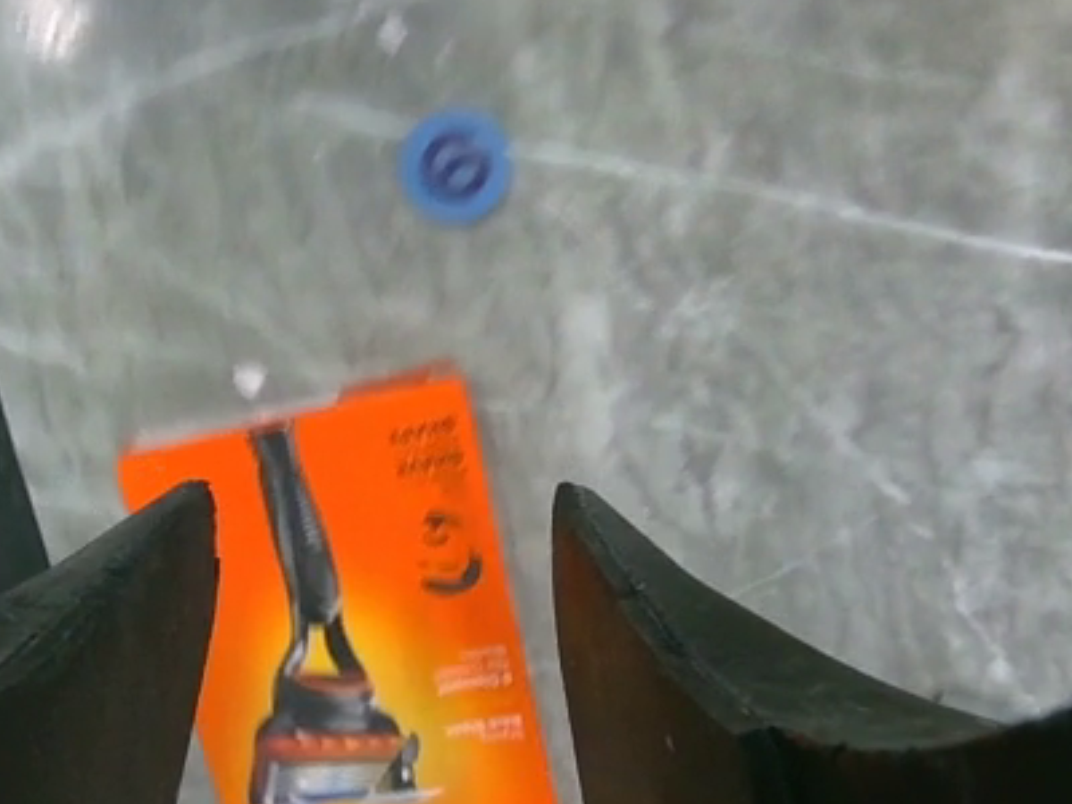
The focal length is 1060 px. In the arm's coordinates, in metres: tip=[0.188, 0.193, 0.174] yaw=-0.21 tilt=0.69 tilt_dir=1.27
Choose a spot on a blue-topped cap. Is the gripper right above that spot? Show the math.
Blue-topped cap: at (459, 151)
Spot straight below the gripper: (364, 336)
Error right in the image: about 0.028 m
Error up in the image: about 0.053 m
Image right, in the arm's axes = (cos(yaw), sin(yaw)) = (cos(-0.21), sin(-0.21)) = (0.978, -0.208)
Image up, in the arm's axes = (-sin(yaw), cos(yaw)) = (0.208, 0.978)
Move = error right * image right + error up * image up = 0.028 * (0.978, -0.208) + 0.053 * (0.208, 0.978) = (0.038, 0.046) m
Goal = tip + move = (0.188, 0.193) + (0.038, 0.046) = (0.226, 0.239) m
Length of the move = sqrt(0.038^2 + 0.046^2) = 0.060 m
Lined up (within 0.02 m)? 0.060 >= 0.02, so no
